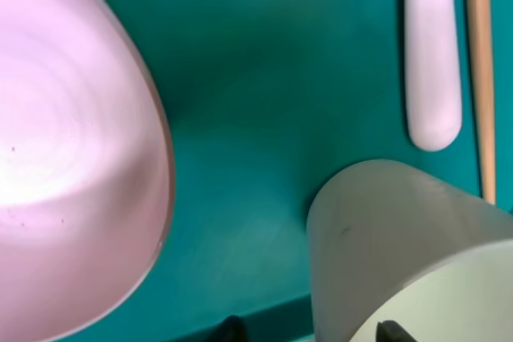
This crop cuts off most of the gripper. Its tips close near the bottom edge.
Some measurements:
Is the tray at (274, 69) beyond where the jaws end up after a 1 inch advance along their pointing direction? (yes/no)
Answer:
Yes.
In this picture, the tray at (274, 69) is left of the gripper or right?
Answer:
Hmm, left.
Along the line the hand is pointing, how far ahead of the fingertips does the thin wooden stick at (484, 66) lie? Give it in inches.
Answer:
Something like 3.2 inches.
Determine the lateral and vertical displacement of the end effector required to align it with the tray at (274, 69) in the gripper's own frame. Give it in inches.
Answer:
It's 0.5 inches left and 2.3 inches up in the gripper's frame.
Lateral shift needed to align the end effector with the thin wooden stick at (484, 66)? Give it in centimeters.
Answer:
It's 6.7 centimeters right.
